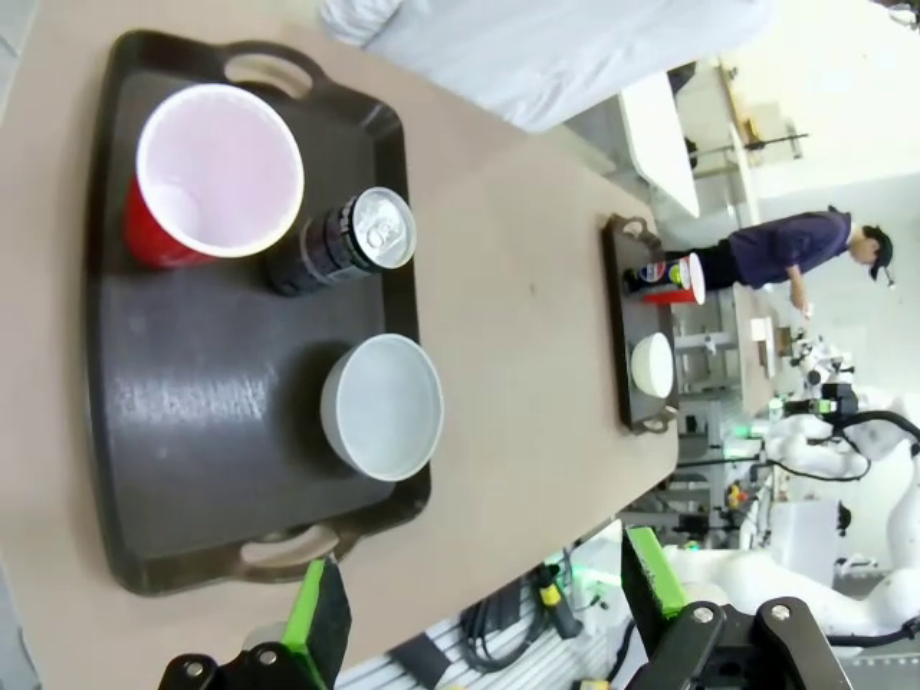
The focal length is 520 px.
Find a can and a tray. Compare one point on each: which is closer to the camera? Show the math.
Can: at (362, 237), depth ≈ 30.1 cm
Tray: at (209, 365), depth ≈ 33.3 cm
Compare the depths: 30.1 < 33.3
Closer: can
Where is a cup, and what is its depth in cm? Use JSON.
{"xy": [216, 193], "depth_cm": 31.3}
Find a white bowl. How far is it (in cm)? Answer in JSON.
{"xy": [381, 410], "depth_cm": 43.4}
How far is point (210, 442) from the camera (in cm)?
32.9
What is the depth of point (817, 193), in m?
3.178
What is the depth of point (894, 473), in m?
2.813
